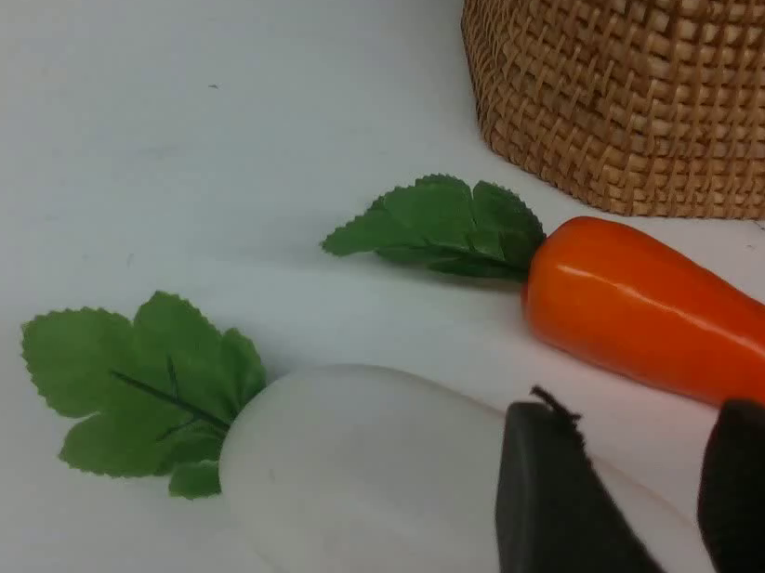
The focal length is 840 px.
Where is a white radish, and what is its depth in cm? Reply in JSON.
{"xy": [351, 452], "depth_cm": 23.0}
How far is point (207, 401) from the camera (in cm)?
24.0
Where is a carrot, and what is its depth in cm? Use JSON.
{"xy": [685, 331], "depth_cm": 24.7}
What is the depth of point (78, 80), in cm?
36.4
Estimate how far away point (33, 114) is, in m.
0.345
